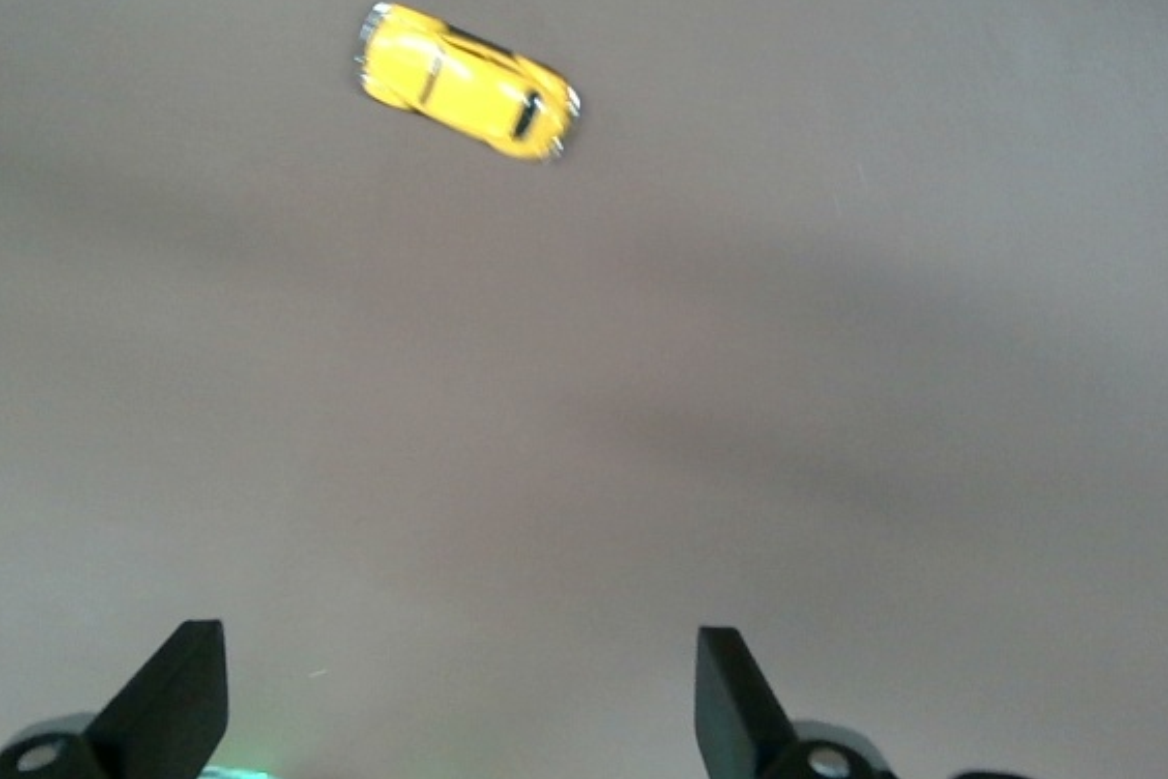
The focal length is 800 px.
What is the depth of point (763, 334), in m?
0.456
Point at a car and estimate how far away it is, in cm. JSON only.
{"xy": [466, 81], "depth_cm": 38.6}
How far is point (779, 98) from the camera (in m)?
0.408
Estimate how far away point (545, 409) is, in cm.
48.4
